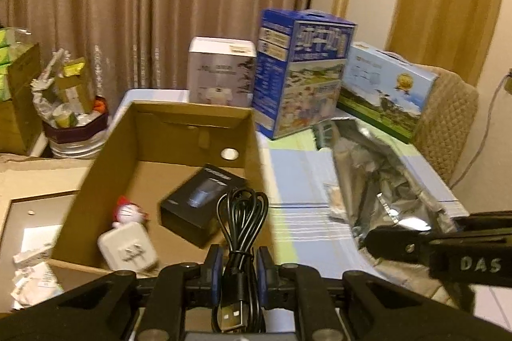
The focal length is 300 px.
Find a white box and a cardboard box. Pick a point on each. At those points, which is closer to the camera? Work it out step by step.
White box: pixel (221, 65), depth ≈ 57.9 cm
Cardboard box: pixel (159, 142), depth ≈ 52.4 cm
Compare the depths: 52.4 < 57.9
Closer to the camera: cardboard box
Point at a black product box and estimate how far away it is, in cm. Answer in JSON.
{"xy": [188, 212], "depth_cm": 40.6}
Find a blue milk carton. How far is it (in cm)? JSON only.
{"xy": [303, 47], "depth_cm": 54.6}
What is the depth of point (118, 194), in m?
0.435
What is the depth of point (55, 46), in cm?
135.2
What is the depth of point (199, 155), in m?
0.542
